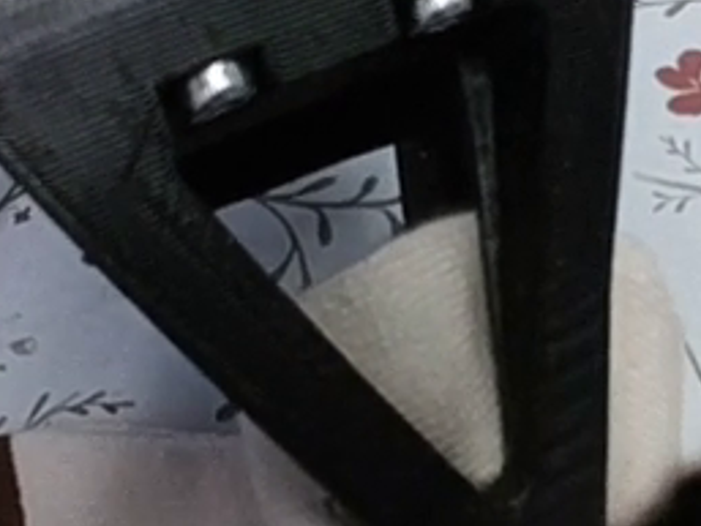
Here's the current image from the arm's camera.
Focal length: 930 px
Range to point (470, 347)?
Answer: The camera is 9.5 centimeters from point (470, 347).
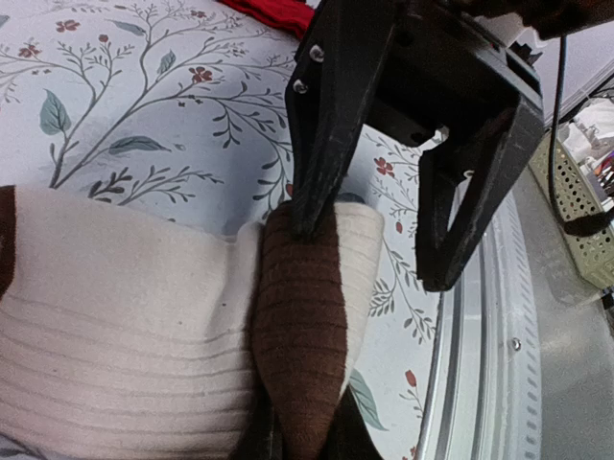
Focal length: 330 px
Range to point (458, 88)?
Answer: The camera is 10.8 centimeters from point (458, 88).
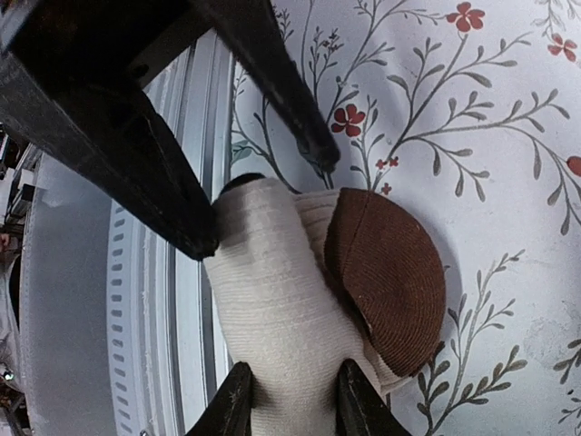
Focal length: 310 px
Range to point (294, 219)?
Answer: The camera is 9.3 centimeters from point (294, 219).
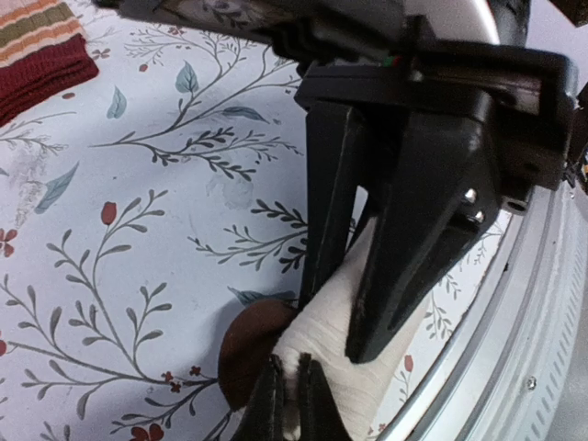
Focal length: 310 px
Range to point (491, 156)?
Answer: The camera is 7.4 centimeters from point (491, 156).
